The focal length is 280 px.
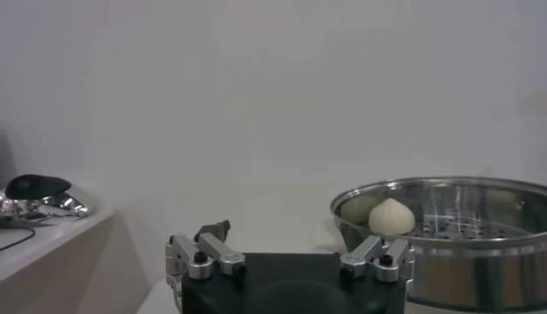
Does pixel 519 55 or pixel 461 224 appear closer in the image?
pixel 461 224

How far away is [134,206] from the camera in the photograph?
0.71 metres

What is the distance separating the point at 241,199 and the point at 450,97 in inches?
23.09

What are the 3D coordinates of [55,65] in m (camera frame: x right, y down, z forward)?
(-0.501, -0.212, 0.635)

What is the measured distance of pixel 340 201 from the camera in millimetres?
460

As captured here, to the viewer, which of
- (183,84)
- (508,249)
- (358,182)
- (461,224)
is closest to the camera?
(508,249)

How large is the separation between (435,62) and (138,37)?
27.69 inches

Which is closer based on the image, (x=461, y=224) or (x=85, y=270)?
(x=461, y=224)

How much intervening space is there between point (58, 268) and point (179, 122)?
0.51 meters

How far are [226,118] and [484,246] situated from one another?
1.793 feet

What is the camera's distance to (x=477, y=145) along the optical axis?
725mm

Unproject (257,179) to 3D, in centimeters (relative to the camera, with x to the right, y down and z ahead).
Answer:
(-4.4, 5.4, 70.9)

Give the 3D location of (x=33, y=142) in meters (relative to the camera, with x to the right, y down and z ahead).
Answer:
(-0.579, -0.038, 0.667)

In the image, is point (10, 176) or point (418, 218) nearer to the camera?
point (418, 218)

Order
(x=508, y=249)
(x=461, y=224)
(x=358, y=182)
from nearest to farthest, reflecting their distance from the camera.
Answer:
(x=508, y=249) < (x=461, y=224) < (x=358, y=182)

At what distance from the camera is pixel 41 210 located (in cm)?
61.5

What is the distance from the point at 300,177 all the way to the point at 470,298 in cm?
46.7

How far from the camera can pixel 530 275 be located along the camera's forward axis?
10.40 inches

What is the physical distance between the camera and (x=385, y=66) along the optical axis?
0.67m

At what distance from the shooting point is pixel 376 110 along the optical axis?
69.3 centimetres

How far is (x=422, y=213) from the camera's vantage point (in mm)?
516

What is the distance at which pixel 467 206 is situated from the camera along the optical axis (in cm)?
48.3

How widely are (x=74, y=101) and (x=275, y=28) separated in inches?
19.62
